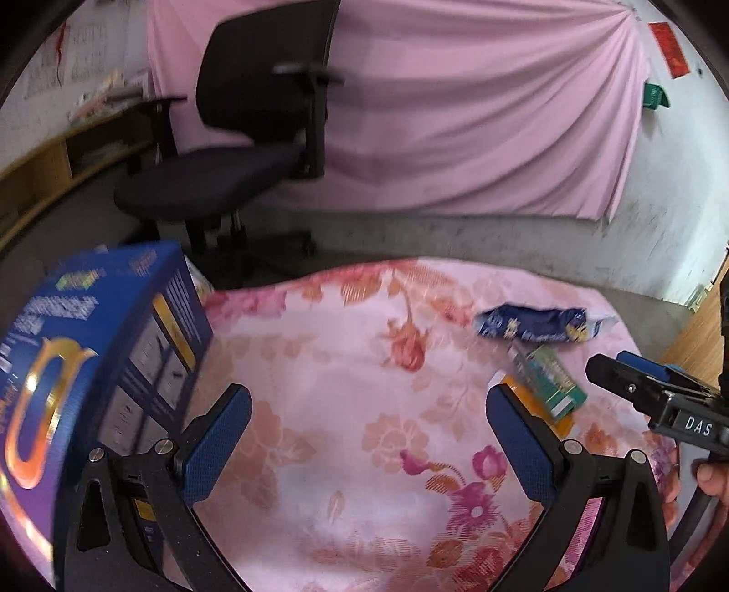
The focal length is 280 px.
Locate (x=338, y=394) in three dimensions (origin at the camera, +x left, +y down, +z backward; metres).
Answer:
(0.015, 0.048, -0.149)

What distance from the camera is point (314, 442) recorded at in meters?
0.12

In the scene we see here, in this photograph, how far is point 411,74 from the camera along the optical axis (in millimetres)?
618

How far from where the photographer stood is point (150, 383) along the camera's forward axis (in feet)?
0.32

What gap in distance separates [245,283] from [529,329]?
84.7 cm

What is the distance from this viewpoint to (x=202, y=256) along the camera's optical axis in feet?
3.32

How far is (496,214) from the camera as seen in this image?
0.94 m

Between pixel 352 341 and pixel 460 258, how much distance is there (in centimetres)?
107.3

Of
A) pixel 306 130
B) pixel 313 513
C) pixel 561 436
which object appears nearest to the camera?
pixel 313 513

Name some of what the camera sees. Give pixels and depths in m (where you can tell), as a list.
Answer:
- black office chair (255, 137): 0.718 m
- blue box (91, 364)

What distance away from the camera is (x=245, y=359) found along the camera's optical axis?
15.9 cm

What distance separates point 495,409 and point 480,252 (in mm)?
1147

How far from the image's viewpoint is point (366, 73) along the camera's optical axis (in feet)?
2.04

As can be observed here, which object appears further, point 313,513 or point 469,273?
point 469,273

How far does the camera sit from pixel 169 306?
0.12 m

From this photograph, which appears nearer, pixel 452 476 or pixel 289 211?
pixel 452 476

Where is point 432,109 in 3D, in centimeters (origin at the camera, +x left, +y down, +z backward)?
(-20.8, -61.7, -69.9)

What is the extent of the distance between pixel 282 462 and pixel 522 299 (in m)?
0.24
